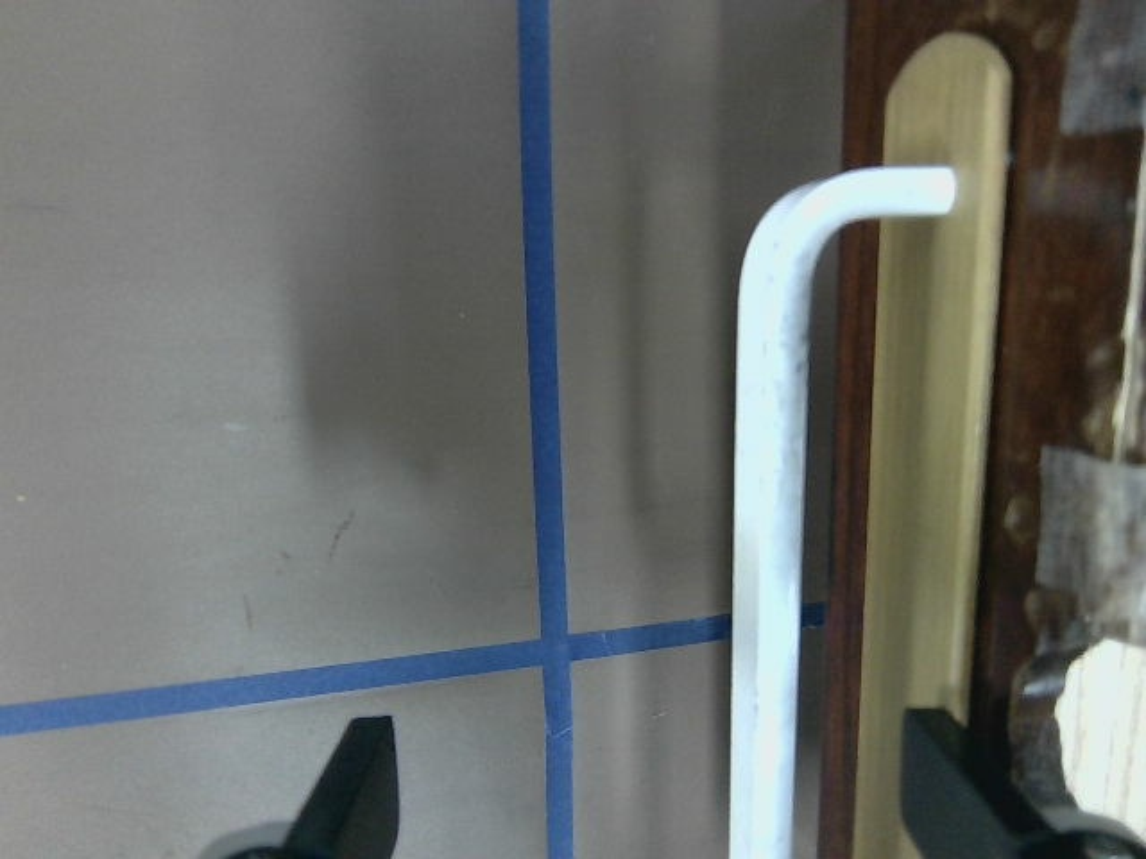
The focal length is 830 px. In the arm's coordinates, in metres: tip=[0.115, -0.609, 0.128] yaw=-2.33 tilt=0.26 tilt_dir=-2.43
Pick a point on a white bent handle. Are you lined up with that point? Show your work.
White bent handle: pixel (801, 222)
Where the gripper would land: (517, 546)
Offset right in the image ~ 0.028 m
Offset up in the image ~ 0.095 m
Image right, in the arm's axes = (cos(yaw), sin(yaw)) = (cos(-2.33), sin(-2.33)) = (-0.688, -0.725)
Image up, in the arm's axes = (-sin(yaw), cos(yaw)) = (0.725, -0.688)
Move = offset right * image right + offset up * image up = 0.028 * (-0.688, -0.725) + 0.095 * (0.725, -0.688) = (0.050, -0.086) m
Target = tip + move = (0.115, -0.609) + (0.050, -0.086) = (0.165, -0.695) m
Length of the move = sqrt(0.050**2 + (-0.086)**2) = 0.099 m
Lined up (within 0.02 m)? 0.099 >= 0.02, so no
